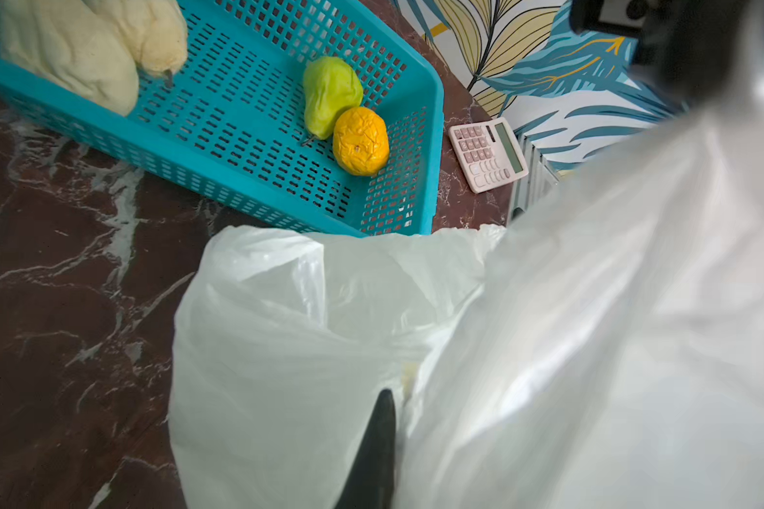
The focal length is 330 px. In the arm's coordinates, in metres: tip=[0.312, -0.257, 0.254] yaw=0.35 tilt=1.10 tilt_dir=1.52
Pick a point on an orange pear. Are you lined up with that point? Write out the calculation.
Orange pear: pixel (361, 142)
Where the gripper would land, going straight down: (228, 403)
Error right in the image ~ 0.068 m
Error up in the image ~ 0.242 m
Image right, in the arm's axes = (cos(yaw), sin(yaw)) = (cos(0.35), sin(0.35)) = (0.939, 0.343)
Image up, in the arm's axes = (-sin(yaw), cos(yaw)) = (-0.343, 0.939)
Move = error right * image right + error up * image up = 0.068 * (0.939, 0.343) + 0.242 * (-0.343, 0.939) = (-0.019, 0.251) m
Goal = tip + move = (0.312, -0.257) + (-0.019, 0.251) = (0.293, -0.006) m
Distance to move = sqrt((-0.019)**2 + 0.251**2) = 0.252 m
Lined up (within 0.02 m)? 0.252 >= 0.02, so no
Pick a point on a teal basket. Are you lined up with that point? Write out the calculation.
Teal basket: pixel (426, 137)
Where the gripper would land, going straight down: (228, 403)
Error right in the image ~ 0.130 m
Error up in the image ~ 0.254 m
Image right, in the arm's axes = (cos(yaw), sin(yaw)) = (cos(0.35), sin(0.35)) = (0.939, 0.343)
Image up, in the arm's axes = (-sin(yaw), cos(yaw)) = (-0.343, 0.939)
Move = error right * image right + error up * image up = 0.130 * (0.939, 0.343) + 0.254 * (-0.343, 0.939) = (0.035, 0.283) m
Goal = tip + move = (0.312, -0.257) + (0.035, 0.283) = (0.347, 0.026) m
Distance to move = sqrt(0.035**2 + 0.283**2) = 0.285 m
Lined up (within 0.02 m)? 0.285 >= 0.02, so no
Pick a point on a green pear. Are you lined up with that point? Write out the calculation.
Green pear: pixel (331, 94)
Where the gripper would land, going straight down: (228, 403)
Error right in the image ~ 0.026 m
Error up in the image ~ 0.285 m
Image right, in the arm's axes = (cos(yaw), sin(yaw)) = (cos(0.35), sin(0.35)) = (0.939, 0.343)
Image up, in the arm's axes = (-sin(yaw), cos(yaw)) = (-0.343, 0.939)
Move = error right * image right + error up * image up = 0.026 * (0.939, 0.343) + 0.285 * (-0.343, 0.939) = (-0.073, 0.277) m
Goal = tip + move = (0.312, -0.257) + (-0.073, 0.277) = (0.239, 0.020) m
Distance to move = sqrt((-0.073)**2 + 0.277**2) = 0.286 m
Lined up (within 0.02 m)? 0.286 >= 0.02, so no
